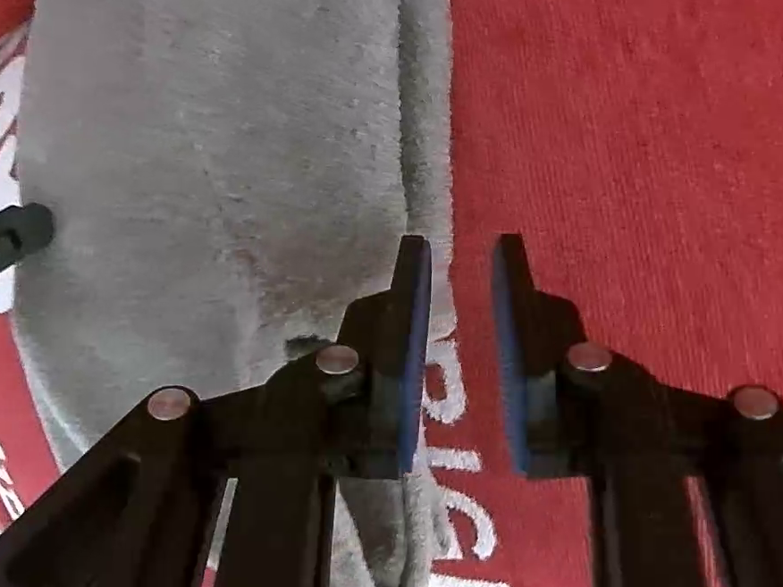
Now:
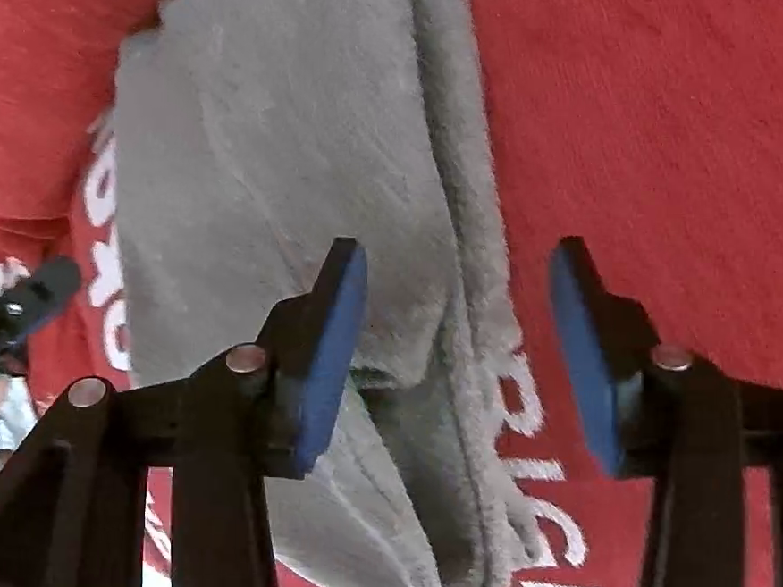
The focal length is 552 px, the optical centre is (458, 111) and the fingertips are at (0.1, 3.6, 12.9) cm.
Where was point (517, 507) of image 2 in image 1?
[429, 496]
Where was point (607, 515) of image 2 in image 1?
[517, 510]
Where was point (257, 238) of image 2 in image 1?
[191, 189]
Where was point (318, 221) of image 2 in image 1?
[265, 178]
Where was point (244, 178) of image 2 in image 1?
[184, 122]
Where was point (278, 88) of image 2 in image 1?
[240, 34]
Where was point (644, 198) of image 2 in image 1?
[595, 205]
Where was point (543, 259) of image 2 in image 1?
[484, 250]
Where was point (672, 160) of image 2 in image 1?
[627, 172]
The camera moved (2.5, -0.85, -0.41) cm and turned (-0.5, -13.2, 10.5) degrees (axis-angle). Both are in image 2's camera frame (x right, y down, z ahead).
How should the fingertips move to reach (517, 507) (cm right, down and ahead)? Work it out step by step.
Same point in image 1: (429, 496)
Lens distortion: large, but it has little effect on this depth
Corrected for the turn = (429, 496) rotated by (0.5, 13.2, -10.5) degrees = (629, 487)
Disparity in x = 629 − 517 = 112 px
Pixels from centre = 629 − 458 = 171 px
Depth = (focal length × move right − pixels from centre × move ahead) ÷ disparity = (552 × 2.5 − 171 × (-0.41)) ÷ 112 = (1380 − (-70.11)) ÷ 112 = 1450.11 ÷ 112 = 12.9 cm
Right of the camera ≈ 1.7 cm
Down from the camera ≈ 11.5 cm
Offset = (right, down, depth) − fingertips = (1.7, 11.5, 12.9) − (0.1, 3.6, 12.9) = (1.6, 7.9, 0.0) cm
Is that point where the fingertips would close? no
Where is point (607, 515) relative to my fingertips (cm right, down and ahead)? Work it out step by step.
Same point in image 1: (517, 510)
Lens distortion: large, but it has little effect on this depth
Corrected for the turn = (517, 510) rotated by (0.5, 13.2, -10.5) degrees = (728, 500)
Disparity in x = 728 − 607 = 121 px
Pixels from centre = 728 − 458 = 270 px
Depth = (focal length × move right − pixels from centre × move ahead) ÷ disparity = (552 × 2.5 − 270 × (-0.41)) ÷ 121 = (1380 − (-110.7)) ÷ 121 = 1490.7 ÷ 121 = 12.3 cm
Right of the camera ≈ 4.3 cm
Down from the camera ≈ 11.6 cm
Offset = (right, down, depth) − fingertips = (4.3, 11.6, 12.3) − (0.1, 3.6, 12.9) = (4.2, 8.0, -0.6) cm
Is that point where the fingertips would close? no
